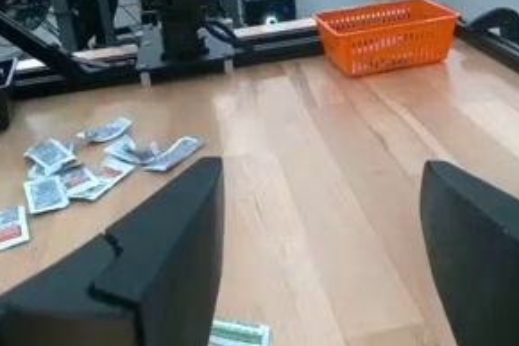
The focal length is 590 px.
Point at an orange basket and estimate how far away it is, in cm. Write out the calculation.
Location: (383, 36)
Endpoints: (325, 46), (456, 26)
Span in pixels = sqrt((456 - 325)**2 + (46 - 26)**2) = 133 px
Real span ~ 15.3 cm
Distance = focal length * real span / span in pixels = 590 * 15.3 / 133 = 67.9 cm
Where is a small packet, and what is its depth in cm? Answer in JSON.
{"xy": [6, 224], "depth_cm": 45.7}
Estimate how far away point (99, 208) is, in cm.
46.5
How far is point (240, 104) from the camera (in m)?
0.64
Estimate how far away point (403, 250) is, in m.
0.38
